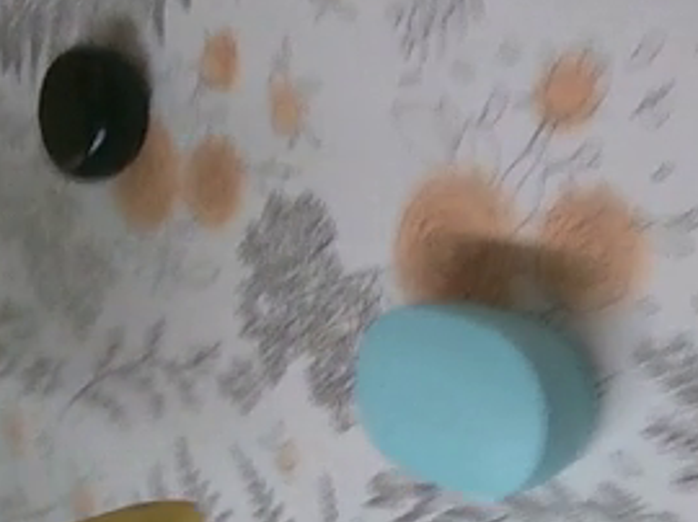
Length of the straight line joining the teal case at column 474, row 396 and the black case at column 94, row 109? Reply in plain English.
Answer:
Estimated: 19.0 cm.
depth of the black case at column 94, row 109 relative to the teal case at column 474, row 396, how much more
Reply in plain English.
Answer:
Estimated 12.8 cm.
Give me the range from the camera to the spot at column 632, row 435. Reply in plain English.
Answer:
Roughly 22.6 cm from the viewpoint.
Which is nearer to us in this shot, the spot at column 190, row 169 or the spot at column 332, row 86? Reply in plain English.
Answer:
It's the spot at column 332, row 86.
The spot at column 190, row 169 to the spot at column 332, row 86, how far? Reply in plain English.
Answer:
They're about 7.4 cm apart.
Is the spot at column 334, row 334 or the spot at column 60, row 143 the nearer one? Reply in plain English.
Answer:
It looks like the spot at column 334, row 334 is nearer.
Looking at this photo, what's the depth of the spot at column 686, row 347? Reply in plain English.
Answer:
Approximately 21.4 cm.
For this image, is the spot at column 652, row 262 less than 40 cm away from the camera?
Answer:
Yep.
